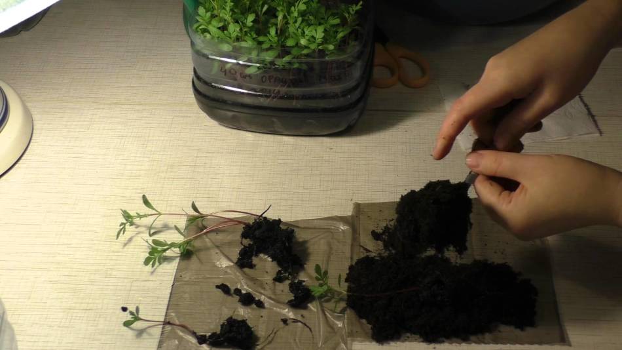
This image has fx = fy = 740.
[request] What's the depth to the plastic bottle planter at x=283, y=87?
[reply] 61.8 centimeters
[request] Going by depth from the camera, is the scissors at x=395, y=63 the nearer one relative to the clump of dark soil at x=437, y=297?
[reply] No
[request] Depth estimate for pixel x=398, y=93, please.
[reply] 69.4 centimeters
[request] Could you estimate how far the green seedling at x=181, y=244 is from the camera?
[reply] 58.4 centimeters
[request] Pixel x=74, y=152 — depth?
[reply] 65.1 centimeters
